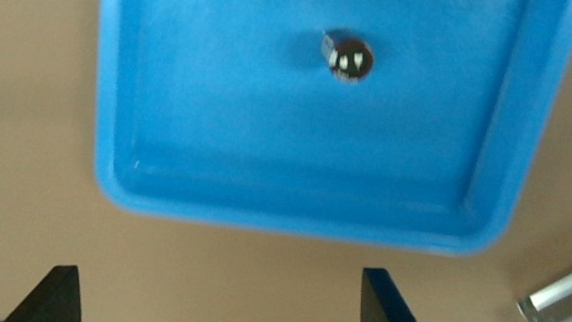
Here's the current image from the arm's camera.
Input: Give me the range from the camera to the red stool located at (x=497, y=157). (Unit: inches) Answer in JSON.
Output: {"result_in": null}
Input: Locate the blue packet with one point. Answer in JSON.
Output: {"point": null}
